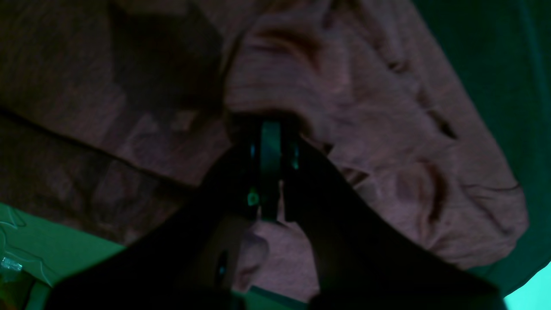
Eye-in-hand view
depth of the spot at 157,100
In cm, please. Format: JSON
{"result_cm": 11.5}

how far the spot at 471,215 from the T-shirt at pixel 388,141
In cm, please. Format: JSON
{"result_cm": 11.8}

What's the camera depth reading for the spot at 447,84? In cm, please. Format: JSON
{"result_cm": 13.2}

